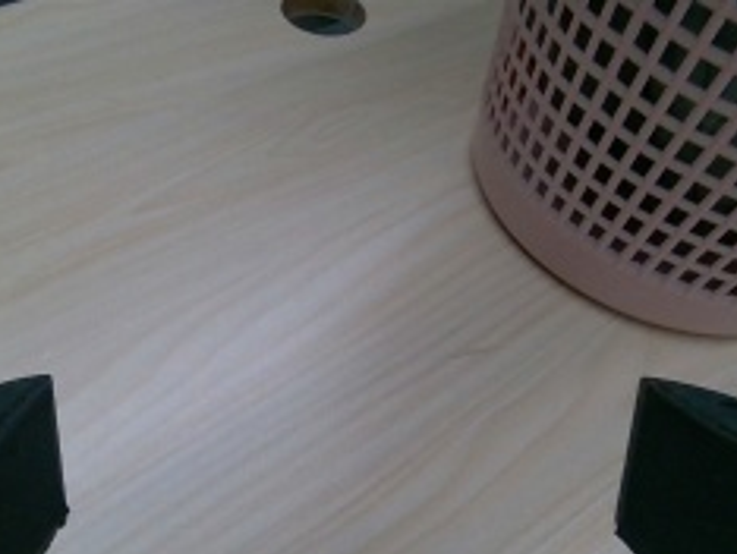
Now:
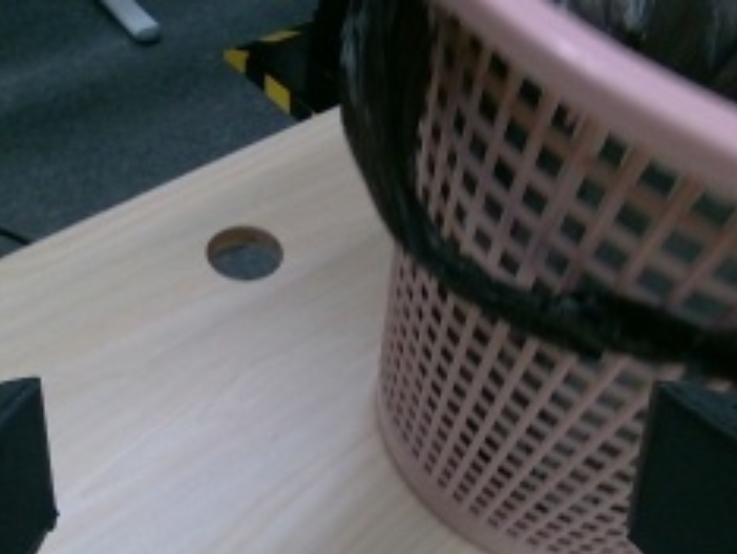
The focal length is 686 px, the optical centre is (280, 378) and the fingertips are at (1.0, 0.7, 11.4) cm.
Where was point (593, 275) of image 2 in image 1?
out of view
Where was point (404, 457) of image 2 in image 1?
[506, 202]
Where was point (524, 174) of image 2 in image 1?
out of view
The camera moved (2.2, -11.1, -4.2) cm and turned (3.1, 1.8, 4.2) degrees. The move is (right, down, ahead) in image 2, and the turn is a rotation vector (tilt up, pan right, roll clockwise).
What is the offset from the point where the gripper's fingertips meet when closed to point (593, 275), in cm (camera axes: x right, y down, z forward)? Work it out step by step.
In image 1: out of view, so can't triangulate
Depth ≈ 16.9 cm
Right of the camera = (x - centre x) * depth / focal length = (593 - 280) * 16.9 / 686 = 7.7 cm
Down from the camera = (y - centre y) * depth / focal length = (275 - 378) * 16.9 / 686 = -2.5 cm
Offset = (right, down, depth) - fingertips = (7.7, -2.5, 16.9) - (1.0, 0.7, 11.4) = (6.7, -3.2, 5.5) cm
Between the fingers? no
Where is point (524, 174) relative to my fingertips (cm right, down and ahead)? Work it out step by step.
In image 1: out of view, so can't triangulate
Depth ≈ 16.4 cm
Right of the camera = (x - centre x) * depth / focal length = (524 - 280) * 16.4 / 686 = 5.8 cm
Down from the camera = (y - centre y) * depth / focal length = (174 - 378) * 16.4 / 686 = -4.9 cm
Offset = (right, down, depth) - fingertips = (5.8, -4.9, 16.4) - (1.0, 0.7, 11.4) = (4.8, -5.6, 5.0) cm
Between the fingers? no
